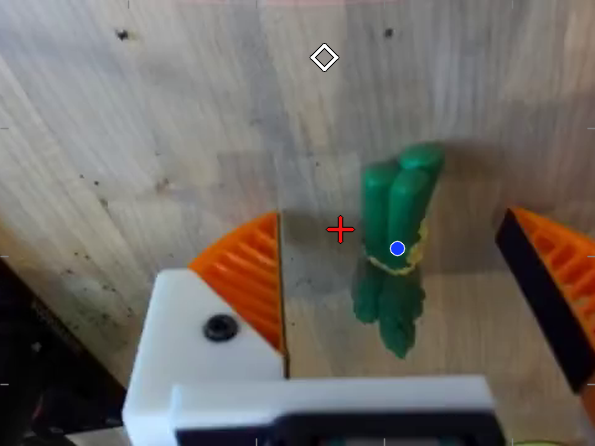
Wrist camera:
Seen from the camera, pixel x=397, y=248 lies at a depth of eighteen centimetres.
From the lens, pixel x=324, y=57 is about sixteen centimetres away.
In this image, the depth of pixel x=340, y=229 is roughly twenty centimetres.
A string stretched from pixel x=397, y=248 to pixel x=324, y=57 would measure eight centimetres.
